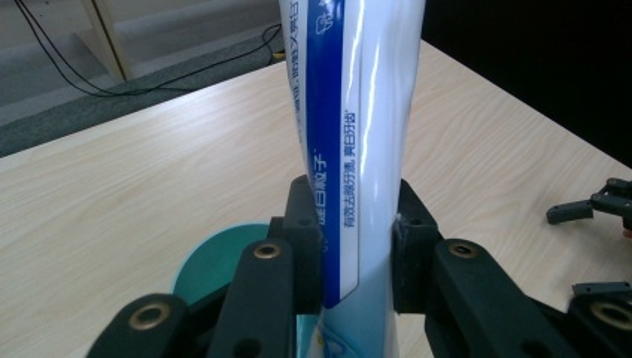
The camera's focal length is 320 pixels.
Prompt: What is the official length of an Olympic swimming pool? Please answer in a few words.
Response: 50 metres

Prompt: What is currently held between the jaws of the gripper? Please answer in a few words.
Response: A white and blue tube

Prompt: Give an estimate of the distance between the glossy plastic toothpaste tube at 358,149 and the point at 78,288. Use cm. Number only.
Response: 28.6

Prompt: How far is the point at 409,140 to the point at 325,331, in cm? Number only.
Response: 35.6

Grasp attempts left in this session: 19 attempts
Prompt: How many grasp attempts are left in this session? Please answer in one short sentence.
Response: There are 19 grasp attempts left in this session.

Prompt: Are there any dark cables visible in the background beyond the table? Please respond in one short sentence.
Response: Yes, dark cables are visible in the background.

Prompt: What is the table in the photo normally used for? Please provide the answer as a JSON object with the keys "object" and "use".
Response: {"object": "table", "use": "supporting items on a flat surface"}

